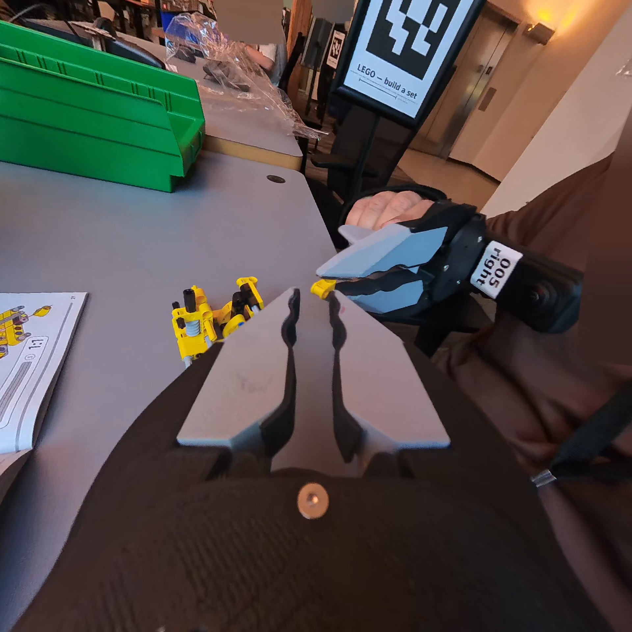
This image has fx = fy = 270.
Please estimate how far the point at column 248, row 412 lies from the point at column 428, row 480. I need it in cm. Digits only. 4.5
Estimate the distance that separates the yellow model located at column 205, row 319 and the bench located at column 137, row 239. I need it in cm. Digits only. 16.1
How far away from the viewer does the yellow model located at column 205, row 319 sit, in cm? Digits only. 18.3
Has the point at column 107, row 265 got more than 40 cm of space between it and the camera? no
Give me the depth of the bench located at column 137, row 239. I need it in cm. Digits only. 27.2
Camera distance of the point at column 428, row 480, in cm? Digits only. 5.7
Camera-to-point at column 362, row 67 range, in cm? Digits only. 61.0
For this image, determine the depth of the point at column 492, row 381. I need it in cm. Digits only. 26.4
